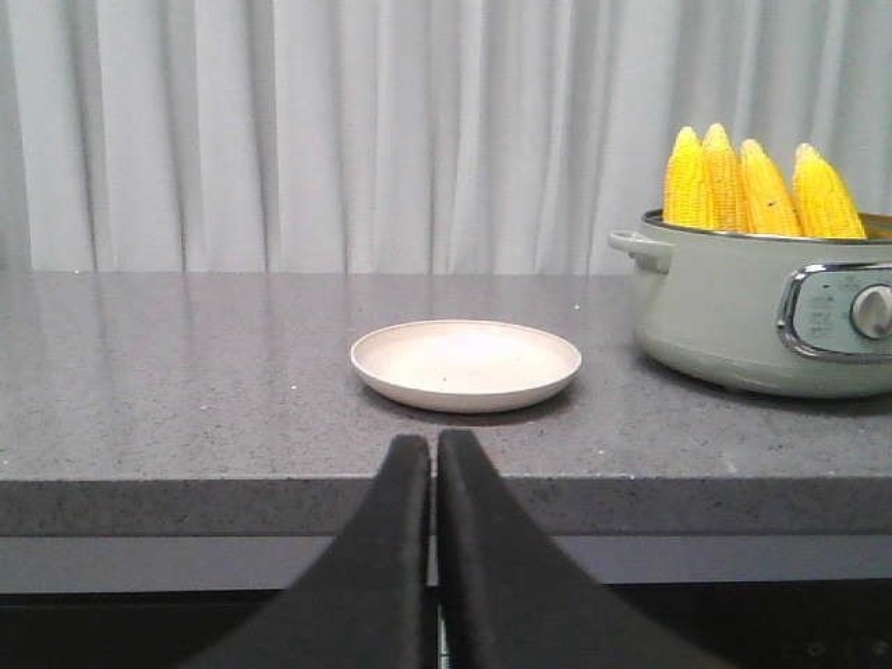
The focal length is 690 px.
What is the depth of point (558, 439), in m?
0.484
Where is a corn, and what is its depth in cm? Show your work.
Location: (760, 186)
Endpoints: (743, 197), (787, 183)
Apparent size = sqrt((787 - 743)^2 + (197 - 183)^2) = 46 px
Real size: about 4.3 cm
Distance = focal length * real size / apparent size = 690 * 4.3 / 46 = 64.5 cm
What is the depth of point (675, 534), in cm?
44.9
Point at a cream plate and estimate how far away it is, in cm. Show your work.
Location: (467, 365)
Endpoints: (351, 366), (580, 366)
Apparent size = 580 - 351 = 229 px
Real size: about 18.7 cm
Distance = focal length * real size / apparent size = 690 * 18.7 / 229 = 56.3 cm
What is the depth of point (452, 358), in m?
0.630
